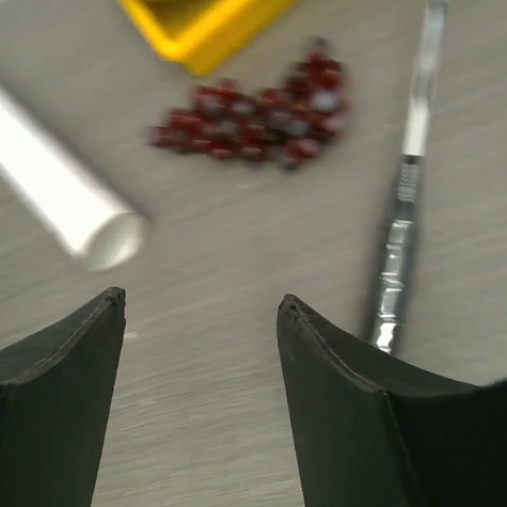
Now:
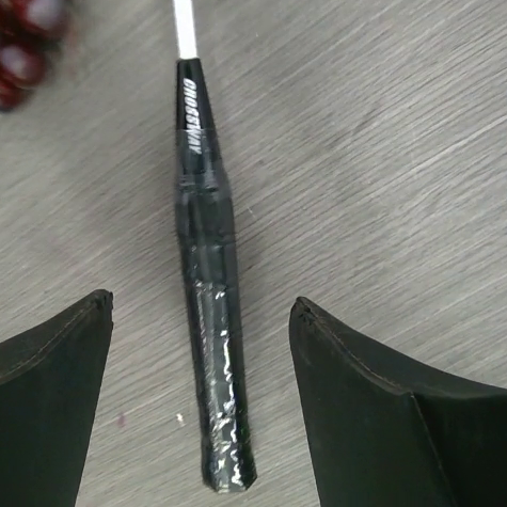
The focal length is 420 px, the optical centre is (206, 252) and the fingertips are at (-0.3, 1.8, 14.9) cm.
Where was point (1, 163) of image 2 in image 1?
[269, 201]
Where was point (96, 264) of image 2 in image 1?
[305, 271]
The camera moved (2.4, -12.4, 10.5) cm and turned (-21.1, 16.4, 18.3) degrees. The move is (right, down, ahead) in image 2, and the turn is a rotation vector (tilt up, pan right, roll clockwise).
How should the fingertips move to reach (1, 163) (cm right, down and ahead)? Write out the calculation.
Same point in image 1: (269, 201)
Lens distortion: small
Corrected for the turn = (269, 201) rotated by (21.1, -16.4, -18.3) degrees = (100, 30)
Disparity in y = 30 - 163 = -133 px
Pixels from centre = 30 - 252 = -222 px
Depth = (focal length * move down - pixels from centre * move ahead) / disparity = (420 * (-12.4) - (-222) * 10.5) / (-133) = (-5208 - (-2331)) / (-133) = -2877 / (-133) = 21.6 cm
Right of the camera = (x - centre x) * depth / focal length = (1 - 206) * 21.6 / 420 = -10.5 cm
Down from the camera = (y - centre y) * depth / focal length = (163 - 252) * 21.6 / 420 = -4.6 cm
From the fingertips = (right, down, depth) - fingertips = (-10.5, -4.6, 21.6) - (-0.3, 1.8, 14.9) = (-10.2, -6.4, 6.7) cm
Is that point where the fingertips would close? no
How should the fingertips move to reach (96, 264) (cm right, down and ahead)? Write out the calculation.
Same point in image 1: (305, 271)
Lens distortion: small
Corrected for the turn = (305, 271) rotated by (21.1, -16.4, -18.3) degrees = (161, 100)
Disparity in y = 100 - 264 = -164 px
Pixels from centre = 100 - 252 = -152 px
Depth = (focal length * move down - pixels from centre * move ahead) / disparity = (420 * (-12.4) - (-152) * 10.5) / (-164) = (-5208 - (-1596)) / (-164) = -3612 / (-164) = 22.0 cm
Right of the camera = (x - centre x) * depth / focal length = (96 - 206) * 22.0 / 420 = -5.8 cm
Down from the camera = (y - centre y) * depth / focal length = (264 - 252) * 22.0 / 420 = 0.6 cm
From the fingertips = (right, down, depth) - fingertips = (-5.8, 0.6, 22.0) - (-0.3, 1.8, 14.9) = (-5.5, -1.2, 7.1) cm
Is that point where the fingertips would close? no
